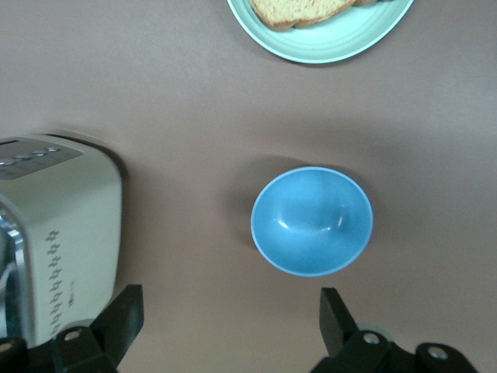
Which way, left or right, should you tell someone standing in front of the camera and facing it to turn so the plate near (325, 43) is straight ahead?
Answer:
left
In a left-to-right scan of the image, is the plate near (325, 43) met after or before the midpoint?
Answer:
after
